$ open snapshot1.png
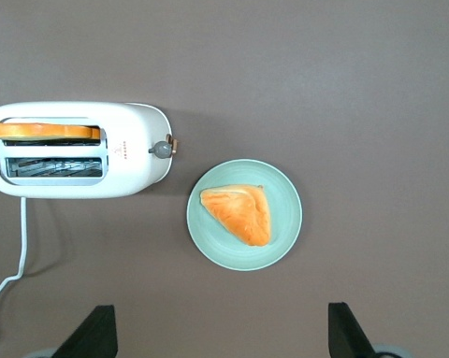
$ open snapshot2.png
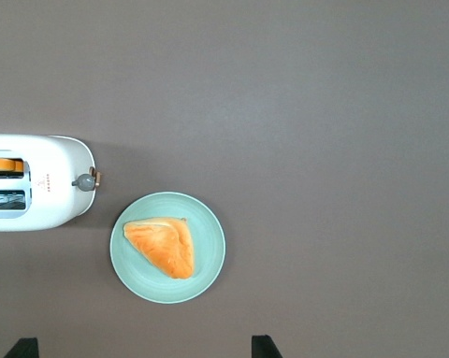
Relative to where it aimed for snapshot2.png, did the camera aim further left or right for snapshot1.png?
Left.
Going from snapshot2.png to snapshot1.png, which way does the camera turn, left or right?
Left.
